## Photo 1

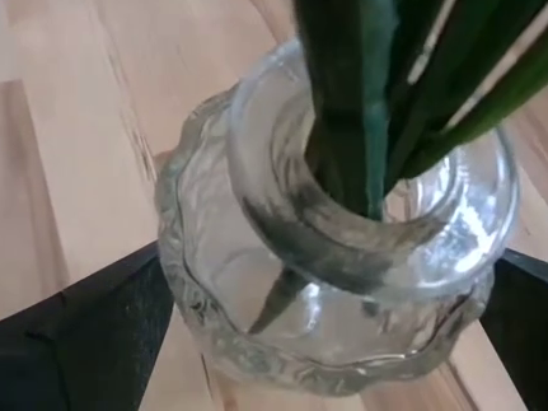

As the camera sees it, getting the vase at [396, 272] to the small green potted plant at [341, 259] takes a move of 0.9 cm left, 0.2 cm up and 0.0 cm back.
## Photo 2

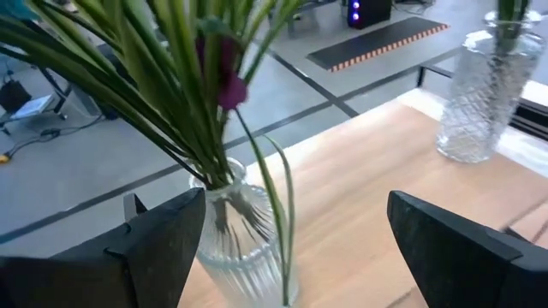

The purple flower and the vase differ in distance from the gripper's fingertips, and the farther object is the vase.
